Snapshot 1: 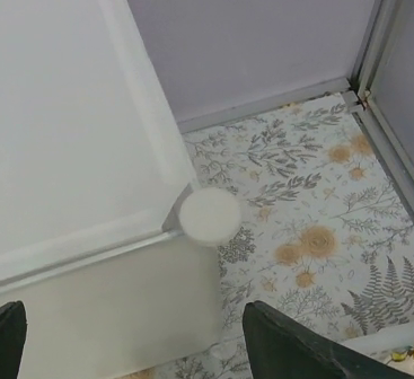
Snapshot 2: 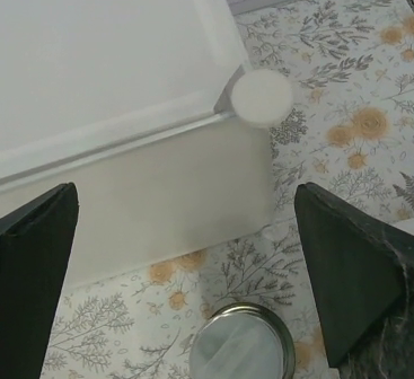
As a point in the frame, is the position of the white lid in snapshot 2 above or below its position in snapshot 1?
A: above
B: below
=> A: above
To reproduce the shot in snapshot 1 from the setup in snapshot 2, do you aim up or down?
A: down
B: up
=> B: up
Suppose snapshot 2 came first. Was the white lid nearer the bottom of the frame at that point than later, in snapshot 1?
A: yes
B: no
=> B: no
